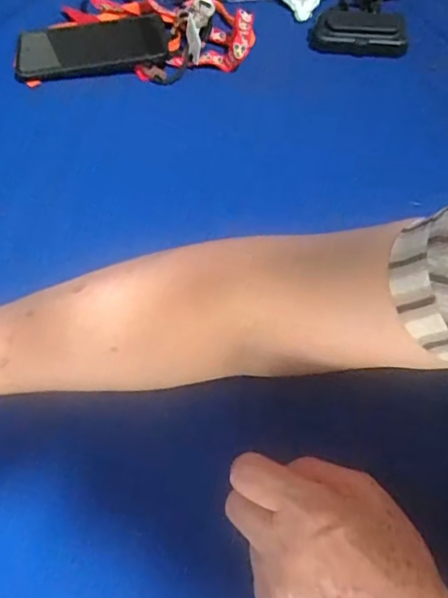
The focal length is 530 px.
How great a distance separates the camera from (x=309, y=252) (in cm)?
32.7

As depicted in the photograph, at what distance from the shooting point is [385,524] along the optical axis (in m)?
0.283

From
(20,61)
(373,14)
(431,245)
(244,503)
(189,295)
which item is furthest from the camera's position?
(373,14)

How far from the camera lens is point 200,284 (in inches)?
13.21

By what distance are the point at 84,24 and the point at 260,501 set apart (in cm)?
59.3

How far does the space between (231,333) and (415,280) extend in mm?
123

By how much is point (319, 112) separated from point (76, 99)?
0.315 meters

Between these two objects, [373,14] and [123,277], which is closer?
[123,277]

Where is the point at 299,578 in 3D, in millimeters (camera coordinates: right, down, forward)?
(38, 140, 271)

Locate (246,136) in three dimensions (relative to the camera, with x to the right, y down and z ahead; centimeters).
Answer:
(3.0, -22.1, 71.3)

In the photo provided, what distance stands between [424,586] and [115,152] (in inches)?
22.20

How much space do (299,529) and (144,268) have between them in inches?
7.18

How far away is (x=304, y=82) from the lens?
0.662 m

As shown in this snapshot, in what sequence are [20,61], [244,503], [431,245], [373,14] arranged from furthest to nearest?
[373,14]
[20,61]
[244,503]
[431,245]

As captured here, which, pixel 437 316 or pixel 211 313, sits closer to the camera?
pixel 437 316

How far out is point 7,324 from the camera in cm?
35.3

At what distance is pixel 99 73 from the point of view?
1.934 feet

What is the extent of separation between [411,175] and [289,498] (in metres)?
0.622

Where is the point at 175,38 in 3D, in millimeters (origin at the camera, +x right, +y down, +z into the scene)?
(-57, -310, 622)

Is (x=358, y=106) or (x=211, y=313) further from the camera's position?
(x=358, y=106)

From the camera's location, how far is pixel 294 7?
0.687 metres

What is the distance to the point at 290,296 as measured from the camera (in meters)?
0.323

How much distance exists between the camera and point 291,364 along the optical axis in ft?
1.177
